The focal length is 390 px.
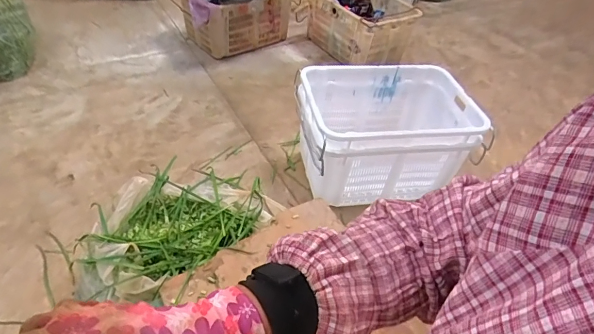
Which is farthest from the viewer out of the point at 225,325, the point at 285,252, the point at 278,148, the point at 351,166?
the point at 278,148

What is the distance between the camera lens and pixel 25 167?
1629 mm

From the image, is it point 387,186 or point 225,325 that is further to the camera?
point 387,186

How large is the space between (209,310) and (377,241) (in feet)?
0.479

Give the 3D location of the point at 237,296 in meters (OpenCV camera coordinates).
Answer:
(-0.043, 0.094, 0.280)

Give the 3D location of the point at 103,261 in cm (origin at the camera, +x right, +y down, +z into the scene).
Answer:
(-56.1, 27.4, 112.6)

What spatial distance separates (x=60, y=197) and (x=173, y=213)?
64.6 cm

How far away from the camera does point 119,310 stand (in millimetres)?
243

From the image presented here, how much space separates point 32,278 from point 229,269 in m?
0.797

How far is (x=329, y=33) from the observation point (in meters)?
2.632

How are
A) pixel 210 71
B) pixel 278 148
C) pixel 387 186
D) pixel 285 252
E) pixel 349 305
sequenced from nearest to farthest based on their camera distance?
pixel 349 305
pixel 285 252
pixel 387 186
pixel 278 148
pixel 210 71

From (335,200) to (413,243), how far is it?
4.538ft

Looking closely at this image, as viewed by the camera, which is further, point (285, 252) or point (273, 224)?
point (273, 224)

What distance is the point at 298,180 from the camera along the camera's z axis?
1804 mm

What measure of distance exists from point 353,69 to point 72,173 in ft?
4.249

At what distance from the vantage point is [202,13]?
7.026 feet

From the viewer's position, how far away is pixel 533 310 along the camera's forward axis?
21.4 cm

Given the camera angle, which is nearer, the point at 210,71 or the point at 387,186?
the point at 387,186

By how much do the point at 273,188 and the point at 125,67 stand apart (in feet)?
4.077

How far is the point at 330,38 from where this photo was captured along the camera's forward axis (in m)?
2.666

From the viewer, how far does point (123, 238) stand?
1.184 meters

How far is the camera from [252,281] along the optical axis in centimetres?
29.9

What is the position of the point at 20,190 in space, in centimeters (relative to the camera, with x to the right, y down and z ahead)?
(-110.5, 9.4, 155.0)
